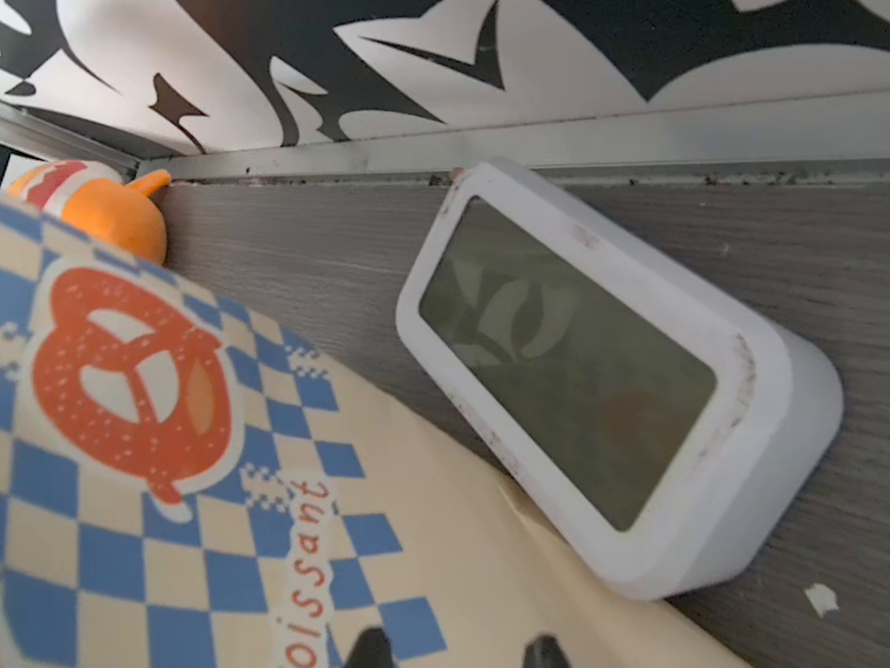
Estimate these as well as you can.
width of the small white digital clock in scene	0.07 meters
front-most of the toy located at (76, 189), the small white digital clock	the small white digital clock
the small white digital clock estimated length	0.14 meters
